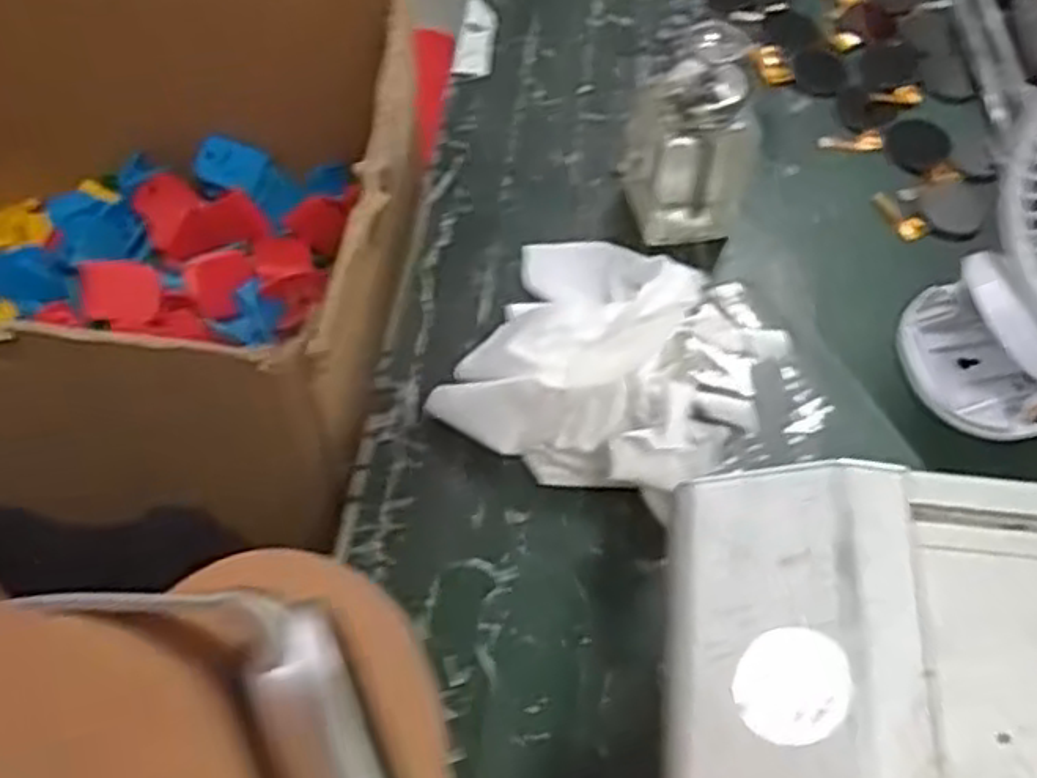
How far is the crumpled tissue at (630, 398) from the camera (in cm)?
46.4
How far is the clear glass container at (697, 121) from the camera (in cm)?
50.9
